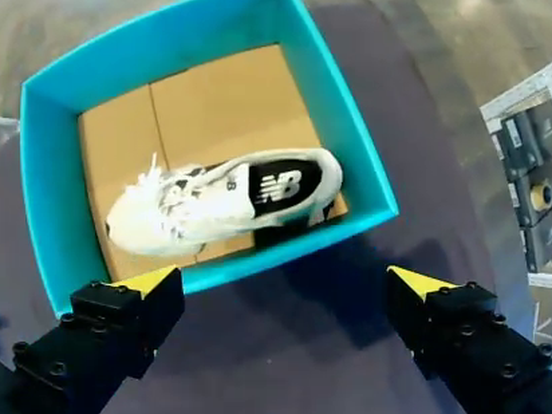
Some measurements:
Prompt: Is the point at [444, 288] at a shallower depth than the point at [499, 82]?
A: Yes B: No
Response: A

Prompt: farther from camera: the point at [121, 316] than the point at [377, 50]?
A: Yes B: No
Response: B

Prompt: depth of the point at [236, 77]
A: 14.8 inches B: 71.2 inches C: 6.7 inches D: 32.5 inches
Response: A

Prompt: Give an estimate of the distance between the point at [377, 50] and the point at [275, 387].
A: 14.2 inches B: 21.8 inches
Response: B

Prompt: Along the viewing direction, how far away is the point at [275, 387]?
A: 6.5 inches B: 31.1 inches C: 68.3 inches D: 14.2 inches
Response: D

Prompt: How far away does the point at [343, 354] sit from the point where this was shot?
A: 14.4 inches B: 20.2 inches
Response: A

